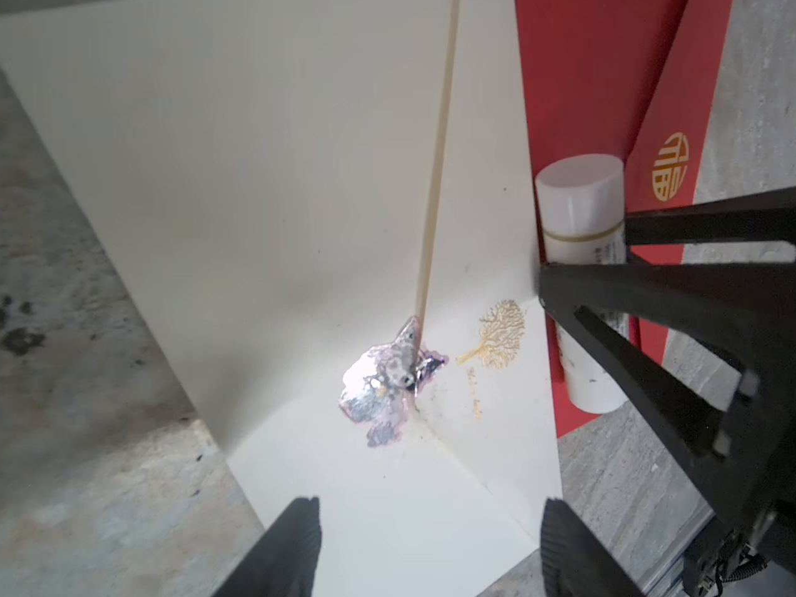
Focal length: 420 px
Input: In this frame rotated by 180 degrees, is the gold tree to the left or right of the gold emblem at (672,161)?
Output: right
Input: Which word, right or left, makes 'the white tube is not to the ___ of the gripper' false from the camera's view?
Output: right
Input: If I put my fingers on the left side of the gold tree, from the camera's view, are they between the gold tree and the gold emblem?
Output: no
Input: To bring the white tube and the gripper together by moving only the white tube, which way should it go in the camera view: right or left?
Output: left
